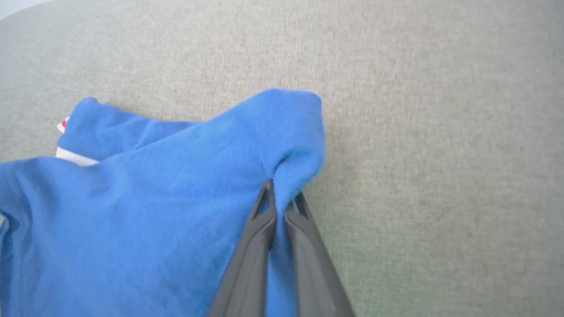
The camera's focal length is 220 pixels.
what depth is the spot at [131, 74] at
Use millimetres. Around 208 millimetres.
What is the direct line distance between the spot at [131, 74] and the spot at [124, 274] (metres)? Best guess: 0.180 metres.
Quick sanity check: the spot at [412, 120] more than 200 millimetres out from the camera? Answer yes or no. no
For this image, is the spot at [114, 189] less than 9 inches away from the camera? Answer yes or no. yes
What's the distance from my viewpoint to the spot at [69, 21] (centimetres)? I'd estimate 27.9 centimetres.
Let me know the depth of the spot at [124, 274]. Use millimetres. 121 millimetres from the camera.
